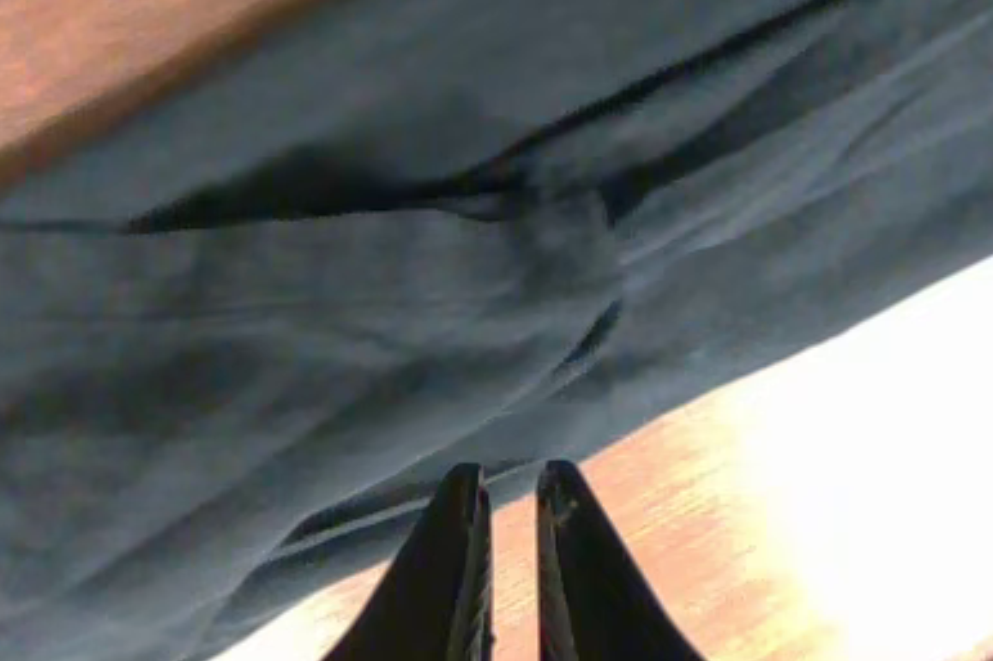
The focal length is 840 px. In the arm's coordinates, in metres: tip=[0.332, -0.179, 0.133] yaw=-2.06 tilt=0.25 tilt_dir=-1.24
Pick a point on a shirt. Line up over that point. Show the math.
Shirt: pixel (340, 261)
Spot straight below the gripper: (429, 195)
Offset right in the picture: about -0.024 m
Offset up in the picture: about -0.015 m
Picture right, in the arm's axes = (cos(yaw), sin(yaw)) = (cos(-2.06), sin(-2.06)) = (-0.470, -0.883)
Picture up, in the arm's axes = (-sin(yaw), cos(yaw)) = (0.883, -0.470)
Move = offset right * picture right + offset up * picture up = -0.024 * (-0.470, -0.883) + (-0.015) * (0.883, -0.470) = (-0.002, 0.028) m
New position = tip + move = (0.332, -0.179) + (-0.002, 0.028) = (0.330, -0.151) m
Length of the move = sqrt((-0.002)^2 + 0.028^2) = 0.028 m
Lined up to begin with (within 0.02 m)? 0.028 >= 0.02, so no
